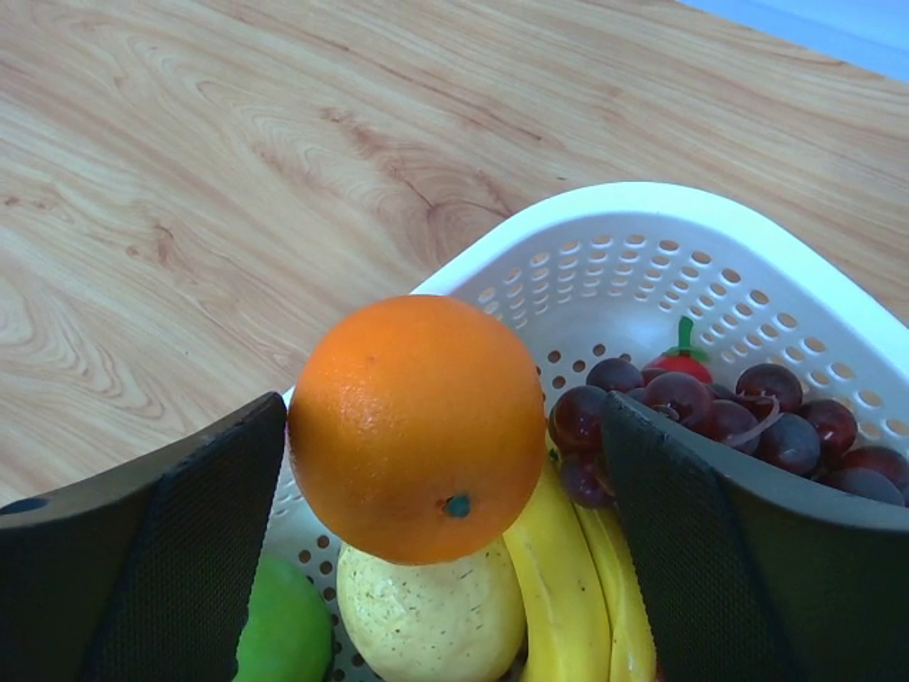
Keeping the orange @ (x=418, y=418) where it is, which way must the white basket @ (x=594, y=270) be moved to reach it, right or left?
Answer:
left
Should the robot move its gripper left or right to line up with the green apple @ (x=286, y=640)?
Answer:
left
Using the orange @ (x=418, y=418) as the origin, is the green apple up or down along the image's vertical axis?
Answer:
down
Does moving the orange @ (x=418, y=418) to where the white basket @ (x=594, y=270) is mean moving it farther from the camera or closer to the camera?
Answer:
farther
